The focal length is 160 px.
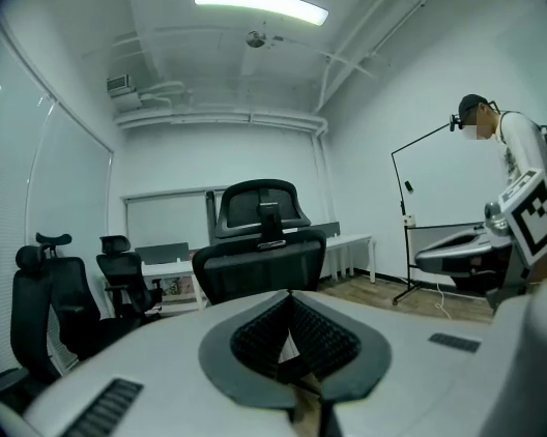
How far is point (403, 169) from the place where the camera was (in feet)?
4.750

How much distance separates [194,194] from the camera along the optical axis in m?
2.384

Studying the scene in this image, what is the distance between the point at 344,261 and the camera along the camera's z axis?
2.685m

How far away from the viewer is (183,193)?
2337 mm

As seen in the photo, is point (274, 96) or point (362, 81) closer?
point (362, 81)

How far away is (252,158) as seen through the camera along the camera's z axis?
8.387 ft

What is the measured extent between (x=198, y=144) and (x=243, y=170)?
890 millimetres

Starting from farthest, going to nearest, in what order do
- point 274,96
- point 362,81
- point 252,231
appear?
point 274,96, point 362,81, point 252,231

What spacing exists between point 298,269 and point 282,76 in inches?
125.14

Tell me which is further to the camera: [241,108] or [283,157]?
[283,157]

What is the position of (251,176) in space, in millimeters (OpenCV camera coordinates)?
(-371, -688, 2518)

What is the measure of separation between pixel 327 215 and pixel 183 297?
2998 millimetres

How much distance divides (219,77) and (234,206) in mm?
2828

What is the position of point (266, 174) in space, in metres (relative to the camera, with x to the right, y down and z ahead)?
(-0.119, -0.745, 2.590)

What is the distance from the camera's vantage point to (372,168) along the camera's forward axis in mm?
2061

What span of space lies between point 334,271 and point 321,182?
1.678m

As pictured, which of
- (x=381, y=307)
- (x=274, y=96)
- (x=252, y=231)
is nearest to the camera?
(x=252, y=231)

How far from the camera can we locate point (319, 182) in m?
2.835

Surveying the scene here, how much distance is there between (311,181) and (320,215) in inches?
26.09

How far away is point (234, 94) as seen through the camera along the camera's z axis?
237.5cm

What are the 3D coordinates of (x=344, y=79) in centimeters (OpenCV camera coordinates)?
(126.5, -260.2, 212.8)

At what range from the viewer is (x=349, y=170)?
2.489m

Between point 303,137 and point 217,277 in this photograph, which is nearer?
point 217,277
